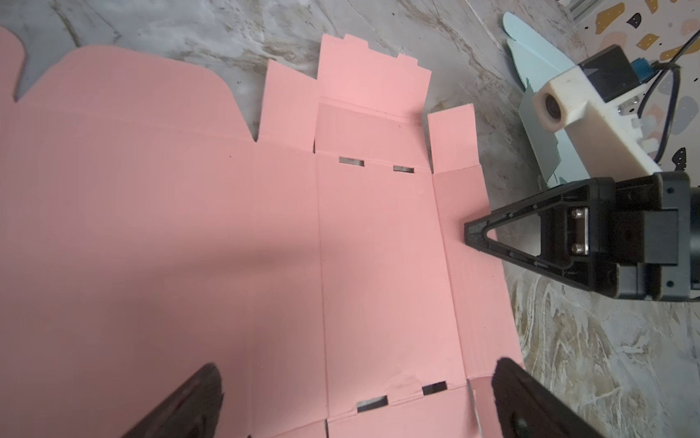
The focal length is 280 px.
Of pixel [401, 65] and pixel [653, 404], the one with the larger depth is pixel [653, 404].
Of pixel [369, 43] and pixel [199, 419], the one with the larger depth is pixel [369, 43].
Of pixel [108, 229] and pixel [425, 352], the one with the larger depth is pixel [425, 352].
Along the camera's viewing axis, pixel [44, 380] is 4.2 inches out.
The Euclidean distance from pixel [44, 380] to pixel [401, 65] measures 10.1 inches.
